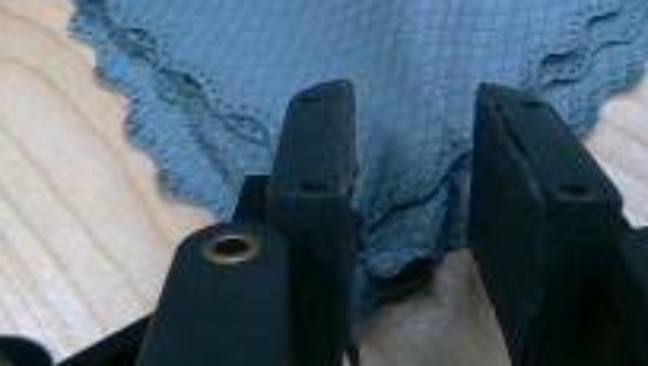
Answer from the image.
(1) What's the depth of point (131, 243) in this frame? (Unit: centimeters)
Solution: It's roughly 11.4 cm from the lens.
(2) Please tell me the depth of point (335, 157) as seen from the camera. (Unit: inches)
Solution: Close to 3.0 in.
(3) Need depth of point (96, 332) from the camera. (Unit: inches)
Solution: Depth: 4.2 in.
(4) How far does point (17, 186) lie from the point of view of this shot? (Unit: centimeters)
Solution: About 12.0 cm.
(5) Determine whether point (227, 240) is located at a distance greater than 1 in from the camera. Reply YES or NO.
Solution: YES
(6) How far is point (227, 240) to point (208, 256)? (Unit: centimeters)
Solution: Around 0.3 cm.
